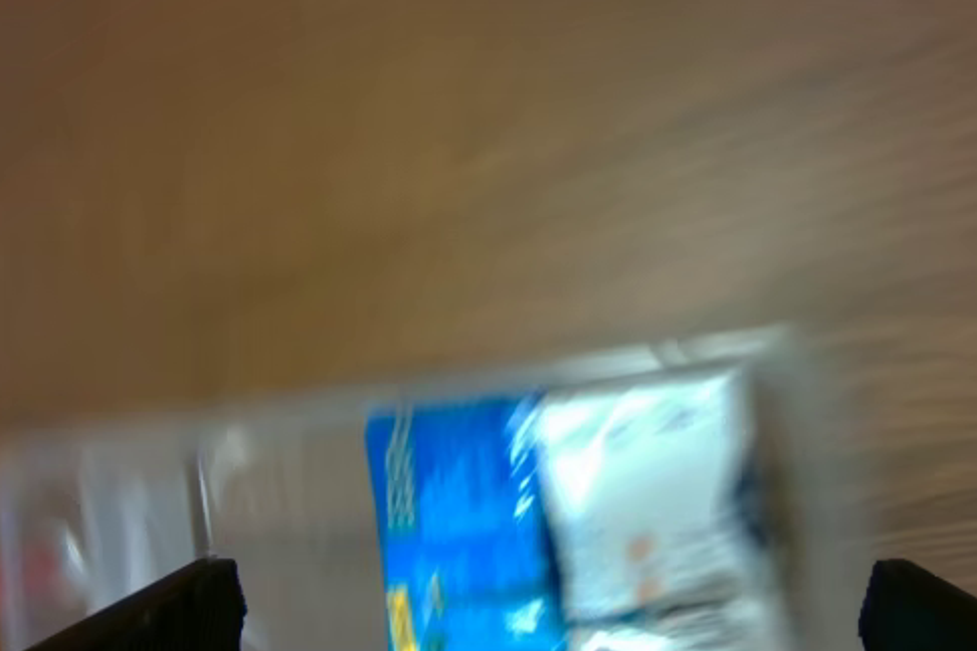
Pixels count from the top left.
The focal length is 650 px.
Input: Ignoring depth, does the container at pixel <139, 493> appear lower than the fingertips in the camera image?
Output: No.
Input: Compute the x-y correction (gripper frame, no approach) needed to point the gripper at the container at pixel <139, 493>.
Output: 23 centimeters to the left, 15 centimeters down.
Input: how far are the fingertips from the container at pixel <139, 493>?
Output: 35 centimeters.
